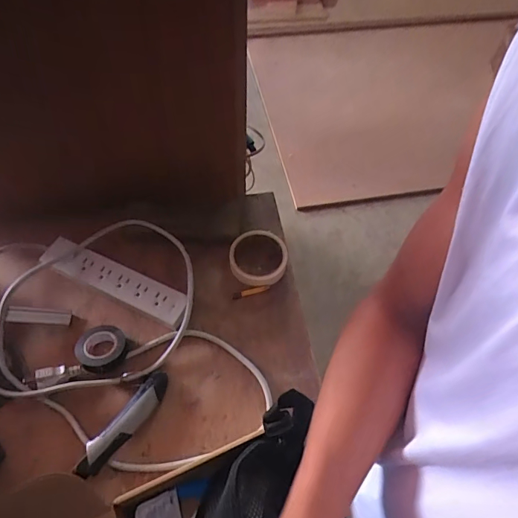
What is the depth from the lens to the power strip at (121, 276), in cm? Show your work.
Edges: (47, 247), (183, 313)
True size across the line of sight ~ 21.8 cm
Apparent size = sqrt((183 - 47)**2 + (313 - 247)**2) = 151 px
Focal length ~ 420 px
Distance = focal length * true size / apparent size = 420 * 21.8 / 151 = 60.6 cm
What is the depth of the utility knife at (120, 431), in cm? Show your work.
Edges: (167, 375), (74, 474)
True size across the line of sight ~ 16.7 cm
Apparent size = sqrt((167 - 74)**2 + (474 - 375)**2) = 136 px
Distance = focal length * true size / apparent size = 420 * 16.7 / 136 = 51.6 cm
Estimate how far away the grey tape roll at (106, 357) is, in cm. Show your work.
Edges: (74, 347), (126, 347)
True size across the line of sight ~ 6.9 cm
Apparent size = 126 - 74 = 52 px
Distance = focal length * true size / apparent size = 420 * 6.9 / 52 = 55.7 cm
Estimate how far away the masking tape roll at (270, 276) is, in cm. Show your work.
Edges: (228, 258), (288, 258)
True size across the line of sight ~ 9.1 cm
Apparent size = 288 - 228 = 60 px
Distance = focal length * true size / apparent size = 420 * 9.1 / 60 = 63.7 cm
